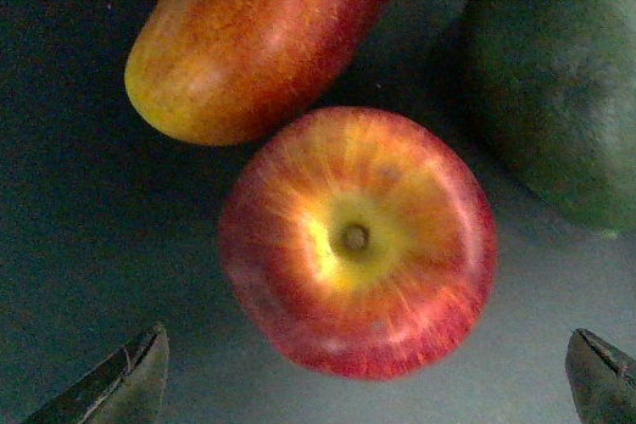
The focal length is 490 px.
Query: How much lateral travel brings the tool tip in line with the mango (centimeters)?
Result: left by 2.6 centimetres
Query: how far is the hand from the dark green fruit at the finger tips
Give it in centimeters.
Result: about 9.6 centimetres
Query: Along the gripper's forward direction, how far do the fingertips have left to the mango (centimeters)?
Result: about 6.3 centimetres
